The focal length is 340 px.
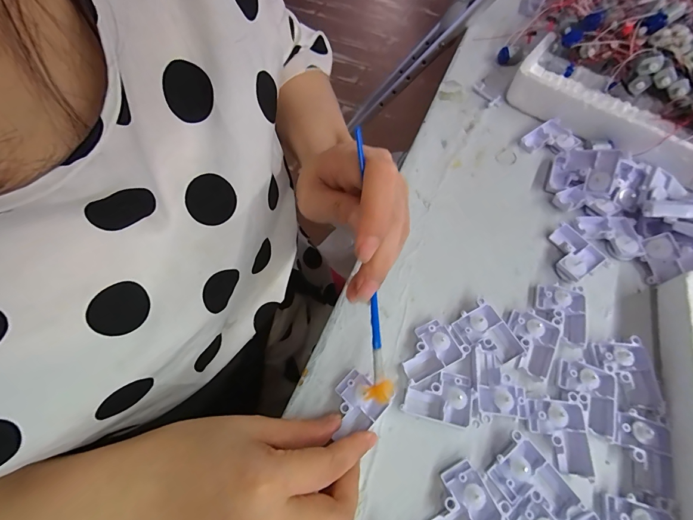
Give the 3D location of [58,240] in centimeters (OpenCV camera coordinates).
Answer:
(-13.6, -0.9, 15.9)

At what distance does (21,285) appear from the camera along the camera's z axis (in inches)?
5.97

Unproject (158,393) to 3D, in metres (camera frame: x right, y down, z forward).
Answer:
(-0.127, 0.090, 0.228)

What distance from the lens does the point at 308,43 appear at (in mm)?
349

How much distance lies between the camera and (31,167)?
0.469 ft

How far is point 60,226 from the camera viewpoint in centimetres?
15.8

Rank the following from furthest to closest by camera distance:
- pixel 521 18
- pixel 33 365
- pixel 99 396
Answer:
pixel 521 18 → pixel 99 396 → pixel 33 365

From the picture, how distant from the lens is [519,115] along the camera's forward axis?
0.395 meters

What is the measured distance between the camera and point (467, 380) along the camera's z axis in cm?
24.8

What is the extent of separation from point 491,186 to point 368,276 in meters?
0.231

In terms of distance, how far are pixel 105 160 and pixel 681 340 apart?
0.379m

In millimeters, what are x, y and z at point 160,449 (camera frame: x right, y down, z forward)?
(-101, 103, 183)

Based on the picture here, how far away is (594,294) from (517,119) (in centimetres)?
22.3

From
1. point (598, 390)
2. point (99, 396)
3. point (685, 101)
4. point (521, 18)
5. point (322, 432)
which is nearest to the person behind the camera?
point (99, 396)

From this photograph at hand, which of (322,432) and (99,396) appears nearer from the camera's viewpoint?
(99,396)

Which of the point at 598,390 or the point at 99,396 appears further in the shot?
the point at 598,390

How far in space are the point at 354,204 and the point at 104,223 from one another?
0.129 m

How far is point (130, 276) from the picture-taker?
0.193 meters

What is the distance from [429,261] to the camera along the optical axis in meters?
0.306

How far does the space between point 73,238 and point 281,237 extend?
15.4 cm

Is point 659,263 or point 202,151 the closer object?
point 202,151

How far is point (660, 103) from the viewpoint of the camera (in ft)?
1.197

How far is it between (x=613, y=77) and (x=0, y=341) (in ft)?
1.827
